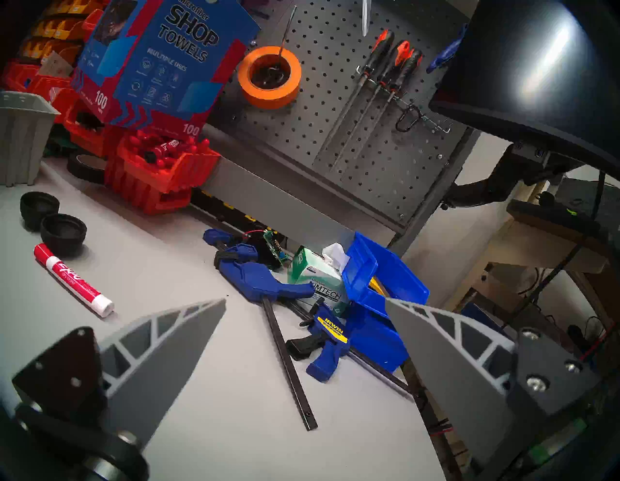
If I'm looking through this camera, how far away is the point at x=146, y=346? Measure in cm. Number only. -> 7
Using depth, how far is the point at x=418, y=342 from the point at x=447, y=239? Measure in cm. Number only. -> 69
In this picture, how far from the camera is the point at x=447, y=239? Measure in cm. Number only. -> 66
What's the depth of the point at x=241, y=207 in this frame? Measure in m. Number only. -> 0.49
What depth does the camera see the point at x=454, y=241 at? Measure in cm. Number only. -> 66
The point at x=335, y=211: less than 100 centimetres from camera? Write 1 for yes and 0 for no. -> 1
